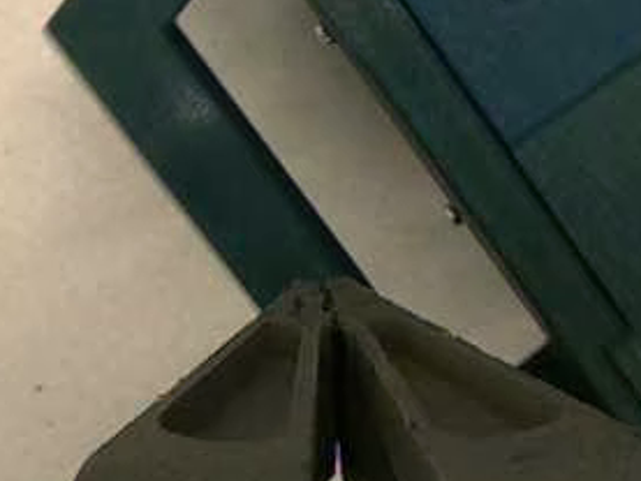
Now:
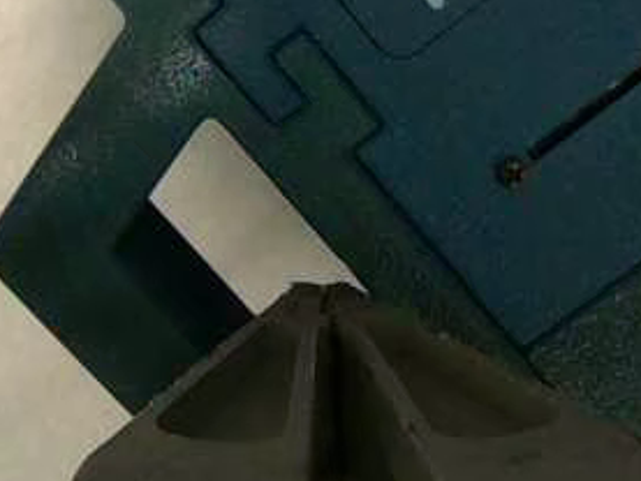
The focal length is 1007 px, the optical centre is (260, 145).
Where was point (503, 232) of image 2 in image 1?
[497, 35]
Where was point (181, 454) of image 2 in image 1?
on the gripper
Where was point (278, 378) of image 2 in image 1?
on the gripper
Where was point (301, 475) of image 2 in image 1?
on the gripper
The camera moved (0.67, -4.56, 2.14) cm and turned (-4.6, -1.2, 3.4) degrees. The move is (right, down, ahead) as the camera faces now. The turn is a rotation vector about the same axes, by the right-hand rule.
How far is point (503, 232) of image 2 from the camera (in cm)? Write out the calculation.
In image 1: (497, 35)
Lens distortion: small
Without the rotation = (497, 35) rotated by (4.6, 1.2, -3.4) degrees = (513, -63)
Shift in y = -63 − 232 = -295 px
Pixels from centre = -63 − 145 = -208 px
Depth = (focal length × move down − pixels from centre × move ahead) / shift = (1007 × (-4.56) − (-208) × 2.14) / (-295) = (-4591.92 − (-445.12)) / (-295) = -4146.8 / (-295) = 14.1 cm
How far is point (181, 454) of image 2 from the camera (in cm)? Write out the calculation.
In image 1: it moves with the camera, so can't triangulate
Depth ≈ 8.5 cm
